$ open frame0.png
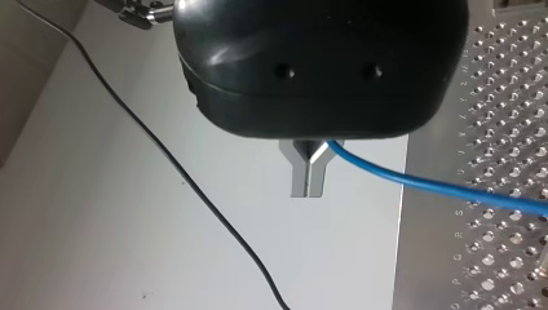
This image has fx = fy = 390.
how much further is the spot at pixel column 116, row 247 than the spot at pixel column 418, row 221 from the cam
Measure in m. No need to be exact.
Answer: about 1.0 metres
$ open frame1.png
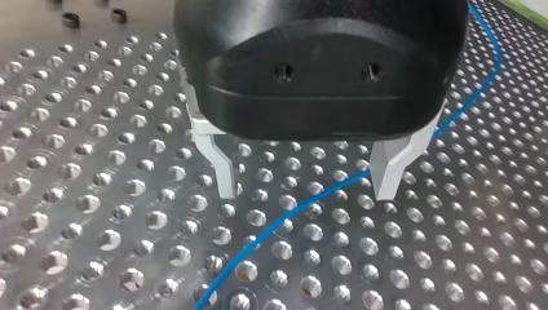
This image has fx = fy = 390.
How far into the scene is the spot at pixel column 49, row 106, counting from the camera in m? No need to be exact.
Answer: about 0.2 metres
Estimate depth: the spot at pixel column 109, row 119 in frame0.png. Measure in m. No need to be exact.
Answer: about 1.7 metres
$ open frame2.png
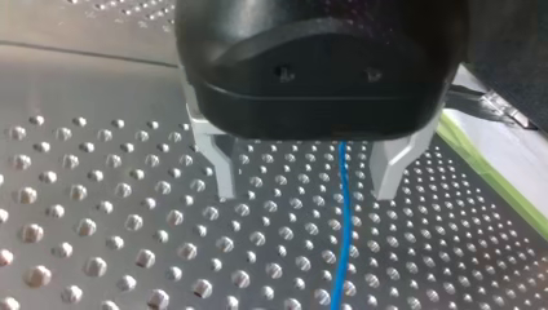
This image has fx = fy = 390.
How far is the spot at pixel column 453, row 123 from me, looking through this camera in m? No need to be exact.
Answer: about 0.5 metres
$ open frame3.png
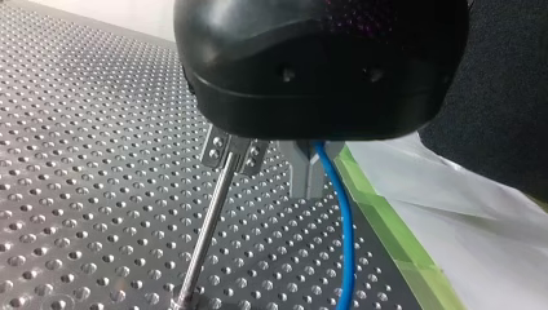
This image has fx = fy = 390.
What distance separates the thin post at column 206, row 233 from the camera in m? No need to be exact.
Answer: about 0.2 metres
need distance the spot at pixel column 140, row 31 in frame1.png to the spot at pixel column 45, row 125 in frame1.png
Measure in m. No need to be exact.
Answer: about 0.1 metres
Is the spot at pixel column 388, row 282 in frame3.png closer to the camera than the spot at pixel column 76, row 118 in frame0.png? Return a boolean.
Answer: true
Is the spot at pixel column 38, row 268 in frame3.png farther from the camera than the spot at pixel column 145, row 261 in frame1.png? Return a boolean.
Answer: true
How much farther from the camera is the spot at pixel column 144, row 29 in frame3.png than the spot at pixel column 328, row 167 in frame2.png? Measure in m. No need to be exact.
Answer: 0.9 metres
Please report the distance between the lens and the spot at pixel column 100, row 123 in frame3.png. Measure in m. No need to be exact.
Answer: about 0.4 metres
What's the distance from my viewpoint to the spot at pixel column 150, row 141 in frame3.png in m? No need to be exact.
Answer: about 0.4 metres
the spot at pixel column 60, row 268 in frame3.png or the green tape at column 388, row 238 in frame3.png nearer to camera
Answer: the spot at pixel column 60, row 268 in frame3.png
